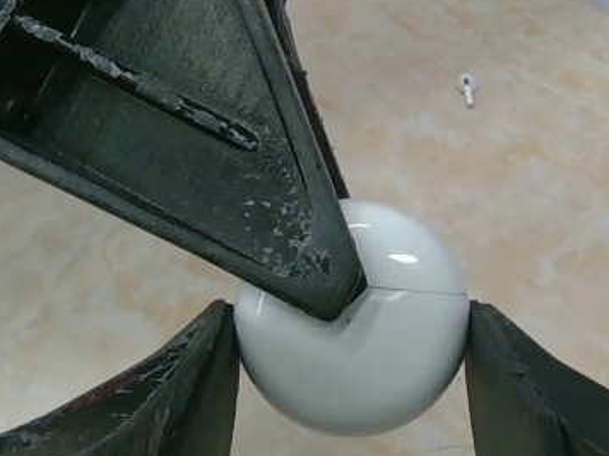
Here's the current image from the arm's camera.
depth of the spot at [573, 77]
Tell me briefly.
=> Estimated at 550 mm.
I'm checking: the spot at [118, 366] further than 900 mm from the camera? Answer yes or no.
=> no
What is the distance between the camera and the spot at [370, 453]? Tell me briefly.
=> It's roughly 344 mm from the lens.
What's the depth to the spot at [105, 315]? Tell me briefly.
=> 400 mm or so.
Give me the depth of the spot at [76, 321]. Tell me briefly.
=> 398 mm from the camera.
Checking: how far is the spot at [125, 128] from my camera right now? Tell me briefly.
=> It's roughly 132 mm from the lens.
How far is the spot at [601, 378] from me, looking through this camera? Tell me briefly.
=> Close to 368 mm.
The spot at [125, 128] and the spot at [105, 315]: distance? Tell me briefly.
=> Close to 288 mm.
